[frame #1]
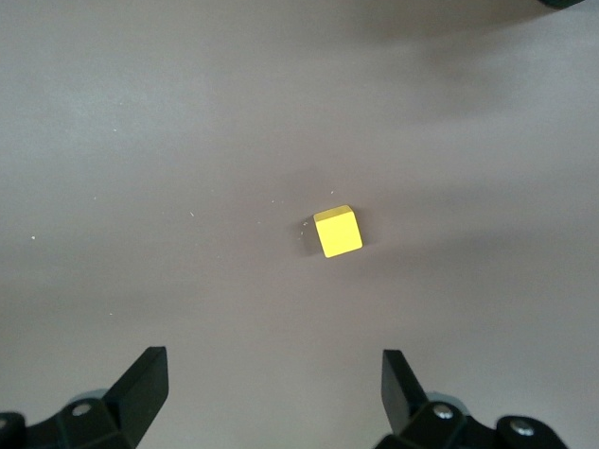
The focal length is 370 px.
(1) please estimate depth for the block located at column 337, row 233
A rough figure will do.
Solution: Its depth is about 0.46 m.
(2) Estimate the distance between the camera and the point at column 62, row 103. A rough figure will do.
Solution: The camera is 0.46 m from the point at column 62, row 103.
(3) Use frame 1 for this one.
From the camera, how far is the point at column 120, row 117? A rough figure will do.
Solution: About 0.46 m.
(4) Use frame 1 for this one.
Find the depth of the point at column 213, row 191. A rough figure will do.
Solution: It's about 0.49 m away.
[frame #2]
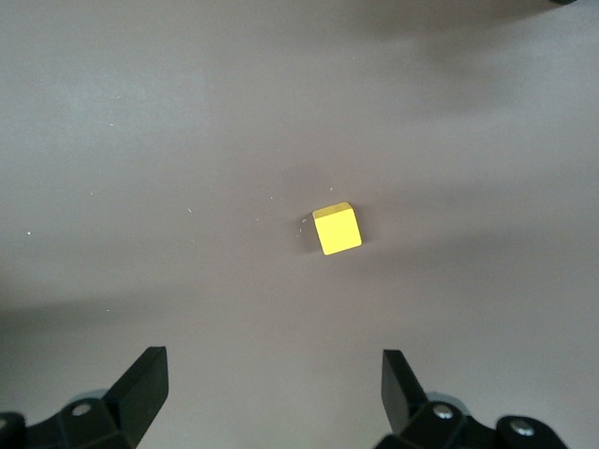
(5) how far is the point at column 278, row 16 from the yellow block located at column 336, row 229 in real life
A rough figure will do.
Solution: It comes to 0.26 m.
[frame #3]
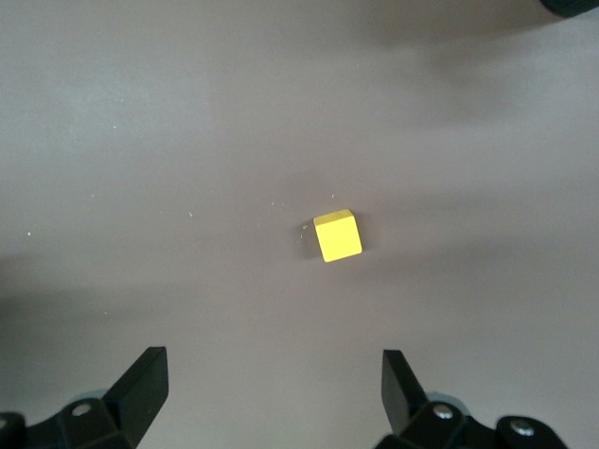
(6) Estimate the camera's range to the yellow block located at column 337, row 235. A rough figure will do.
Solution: I'd say 0.45 m.
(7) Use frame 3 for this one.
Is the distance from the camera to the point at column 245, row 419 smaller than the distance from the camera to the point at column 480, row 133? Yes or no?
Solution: No.
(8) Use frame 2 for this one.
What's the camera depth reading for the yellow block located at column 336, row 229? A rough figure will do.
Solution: The yellow block located at column 336, row 229 sits about 0.45 m away.
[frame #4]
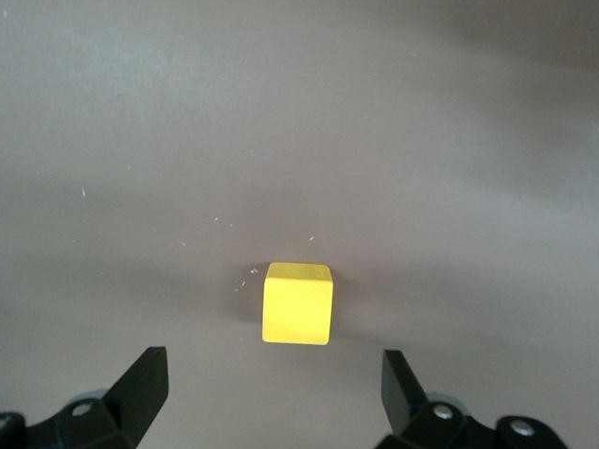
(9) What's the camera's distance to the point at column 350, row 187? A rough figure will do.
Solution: About 0.30 m from the camera.
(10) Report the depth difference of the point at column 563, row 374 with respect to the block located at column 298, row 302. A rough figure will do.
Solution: 0.06 m behind.
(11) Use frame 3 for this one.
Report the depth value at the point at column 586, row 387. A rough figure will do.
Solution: 0.57 m from the camera.
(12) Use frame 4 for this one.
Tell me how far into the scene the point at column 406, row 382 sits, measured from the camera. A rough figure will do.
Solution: Approximately 0.12 m.
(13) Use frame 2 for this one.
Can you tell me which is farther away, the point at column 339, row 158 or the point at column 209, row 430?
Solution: The point at column 209, row 430 is further away.
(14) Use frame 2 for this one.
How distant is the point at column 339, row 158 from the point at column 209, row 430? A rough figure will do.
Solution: Somewhere around 0.47 m.
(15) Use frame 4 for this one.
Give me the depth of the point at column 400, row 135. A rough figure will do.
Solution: That's 0.29 m.
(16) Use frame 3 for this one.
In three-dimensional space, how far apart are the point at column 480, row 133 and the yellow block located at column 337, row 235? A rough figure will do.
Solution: Best guess: 0.23 m.
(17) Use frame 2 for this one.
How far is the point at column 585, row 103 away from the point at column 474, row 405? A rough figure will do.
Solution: Roughly 0.47 m.
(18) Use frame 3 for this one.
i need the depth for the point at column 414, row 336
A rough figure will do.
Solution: That's 0.54 m.
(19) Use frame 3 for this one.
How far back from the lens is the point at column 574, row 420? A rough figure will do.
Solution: That's 0.58 m.
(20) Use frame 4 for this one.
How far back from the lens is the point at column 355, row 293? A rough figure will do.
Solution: The depth is 0.31 m.
